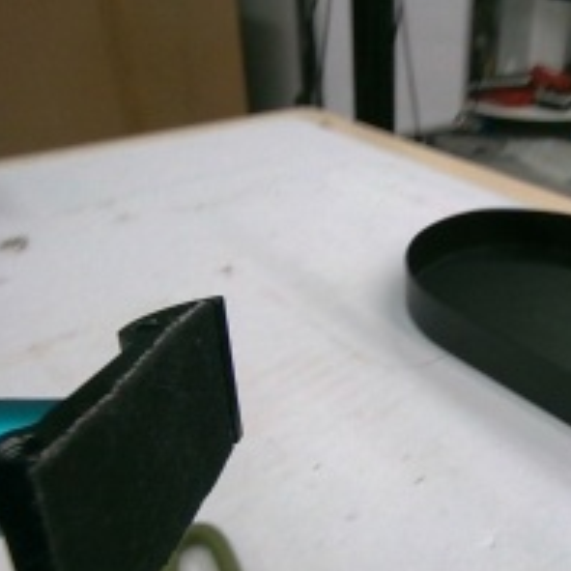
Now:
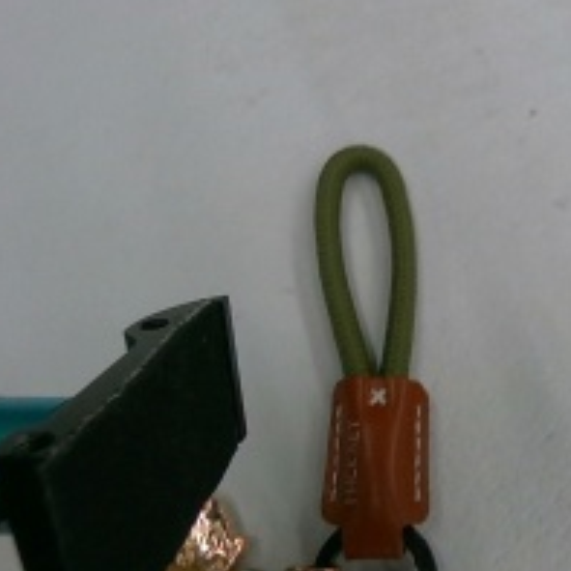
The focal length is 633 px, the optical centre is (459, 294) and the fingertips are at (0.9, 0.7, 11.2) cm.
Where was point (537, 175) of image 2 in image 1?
[329, 504]
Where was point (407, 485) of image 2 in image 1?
out of view
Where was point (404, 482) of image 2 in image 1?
out of view
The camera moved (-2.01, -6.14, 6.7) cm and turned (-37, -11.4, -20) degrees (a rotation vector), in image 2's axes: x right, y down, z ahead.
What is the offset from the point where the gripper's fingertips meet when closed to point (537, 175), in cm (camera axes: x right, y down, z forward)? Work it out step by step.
Same point in image 1: (329, 504)
Lens distortion: small
With the camera's turn undone = (329, 504) rotated by (37, 11.4, 20) degrees = (468, 52)
Disparity in y = 52 − 175 = -123 px
Pixels from centre = 52 − 294 = -242 px
Depth = (focal length × move down − pixels from centre × move ahead) ÷ disparity = (633 × (-6.14) − (-242) × 6.7) ÷ (-123) = (-3886.62 − (-1621.4)) ÷ (-123) = -2265.22 ÷ (-123) = 18.4 cm
Right of the camera = (x − centre x) × depth ÷ focal length = (537 − 459) × 18.4 ÷ 633 = 2.3 cm
Down from the camera = (y − centre y) × depth ÷ focal length = (175 − 294) × 18.4 ÷ 633 = -3.5 cm
From the fingertips = (right, down, depth) − fingertips = (2.3, -3.5, 18.4) − (0.9, 0.7, 11.2) = (1.4, -4.2, 7.2) cm
Between the fingers? no
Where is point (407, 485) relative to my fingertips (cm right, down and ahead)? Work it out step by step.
Same point in image 1: out of view, so can't triangulate
Depth ≈ 14.1 cm
Right of the camera = (x − centre x) × depth ÷ focal length = (407 − 459) × 14.1 ÷ 633 = -1.2 cm
Down from the camera = (y − centre y) × depth ÷ focal length = (485 − 294) × 14.1 ÷ 633 = 4.3 cm
From the fingertips = (right, down, depth) − fingertips = (-1.2, 4.3, 14.1) − (0.9, 0.7, 11.2) = (-2.1, 3.6, 2.9) cm
Between the fingers? no
